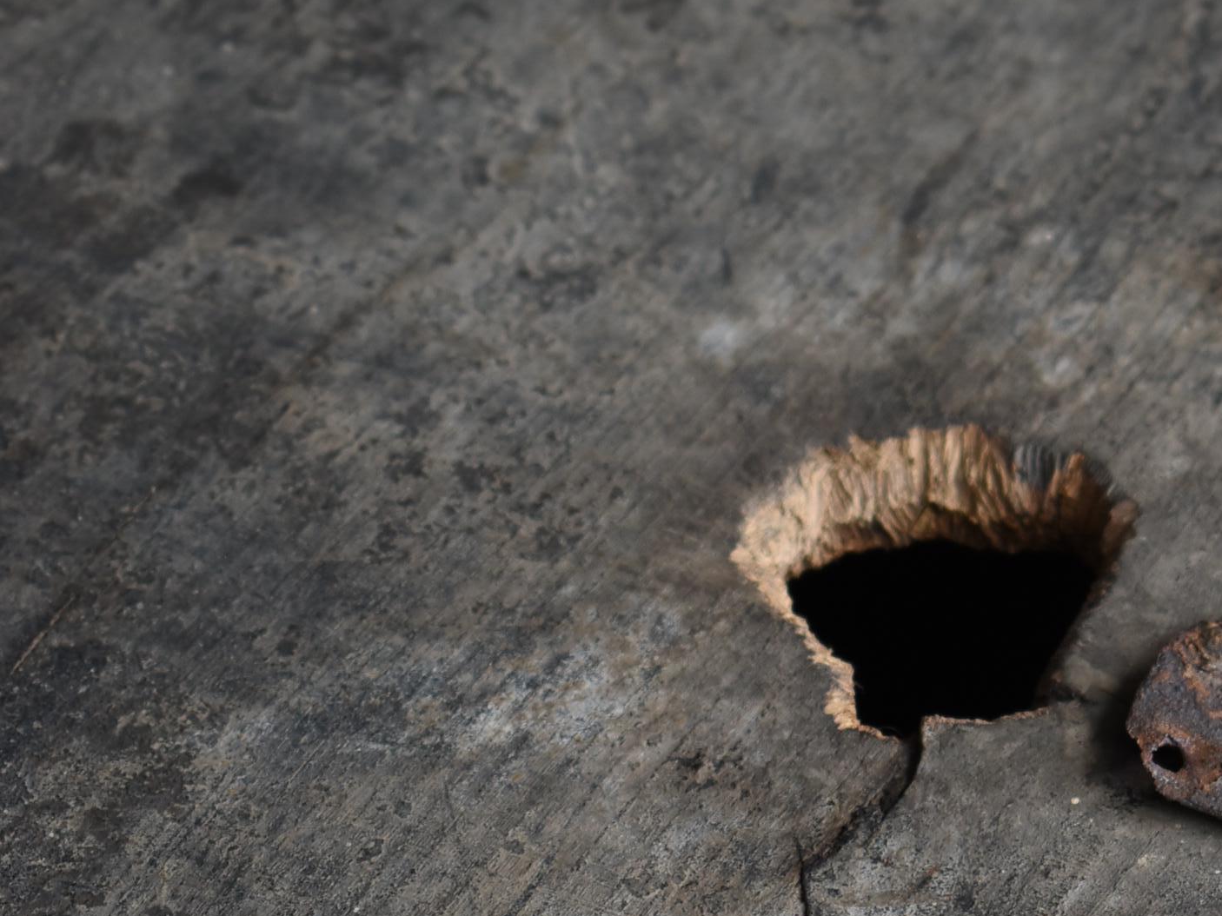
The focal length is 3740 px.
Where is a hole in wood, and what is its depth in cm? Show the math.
Pixel: (935, 569)
Endpoints: (763, 590), (1127, 533)
Size in pixels = sqrt((1127 - 763)^2 + (590 - 533)^2) = 368 px
Actual size: about 3.5 cm
Depth = focal length * actual size / size in pixels = 3740 * 3.5 / 368 = 35.6 cm
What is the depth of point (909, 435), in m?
0.338
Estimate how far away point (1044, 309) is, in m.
0.349
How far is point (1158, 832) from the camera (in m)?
0.310
